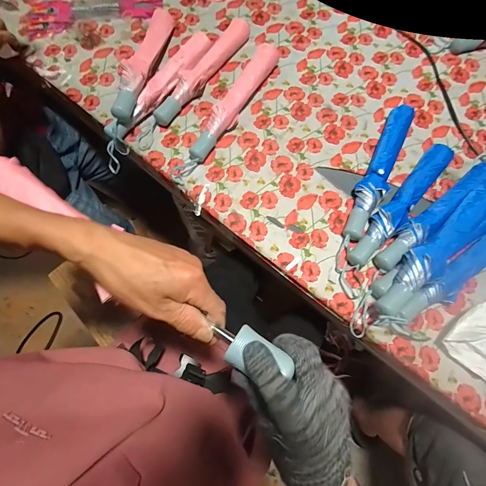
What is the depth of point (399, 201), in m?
0.564
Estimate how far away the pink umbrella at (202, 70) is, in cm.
67.5
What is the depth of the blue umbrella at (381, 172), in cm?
61.0
